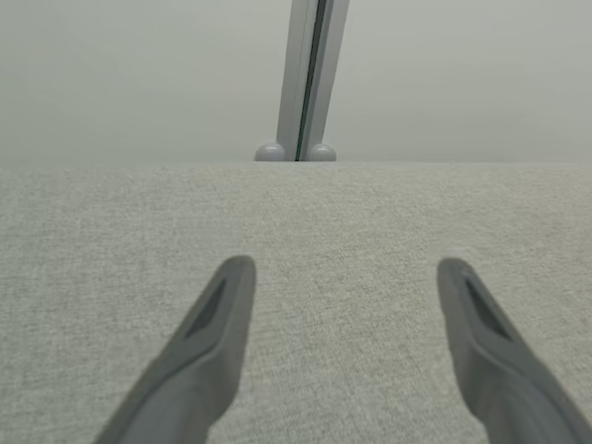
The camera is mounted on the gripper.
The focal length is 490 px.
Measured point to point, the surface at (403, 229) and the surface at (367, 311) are 7.7 centimetres apart.
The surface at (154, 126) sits 59.9 centimetres from the camera.
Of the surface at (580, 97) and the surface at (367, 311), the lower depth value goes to the surface at (367, 311).
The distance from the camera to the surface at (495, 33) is 62.0 centimetres.
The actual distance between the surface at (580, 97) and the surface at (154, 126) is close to 61.3 centimetres.
